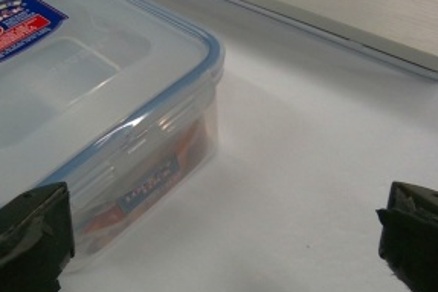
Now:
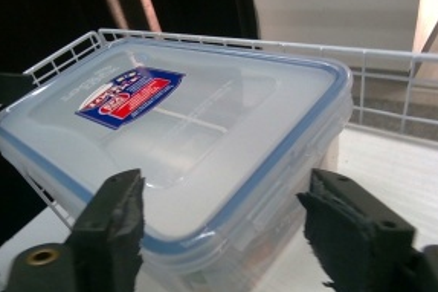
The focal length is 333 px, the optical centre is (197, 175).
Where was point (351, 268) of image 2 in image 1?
on the gripper
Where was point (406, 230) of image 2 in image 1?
on the gripper
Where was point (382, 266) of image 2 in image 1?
on the gripper
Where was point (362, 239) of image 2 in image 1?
on the gripper
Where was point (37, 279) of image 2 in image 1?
on the gripper
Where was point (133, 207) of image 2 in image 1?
on the gripper
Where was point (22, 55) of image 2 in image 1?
out of view
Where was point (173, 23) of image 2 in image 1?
out of view
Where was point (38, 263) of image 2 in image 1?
on the gripper
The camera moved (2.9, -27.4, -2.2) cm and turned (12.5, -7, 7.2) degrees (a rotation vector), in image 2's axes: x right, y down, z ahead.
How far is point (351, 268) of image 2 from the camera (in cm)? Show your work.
Match in image 1: it moves with the camera, so can't triangulate
Estimated depth ≈ 7.8 cm
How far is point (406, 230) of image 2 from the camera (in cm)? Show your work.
Match in image 1: it moves with the camera, so can't triangulate
Estimated depth ≈ 7.0 cm
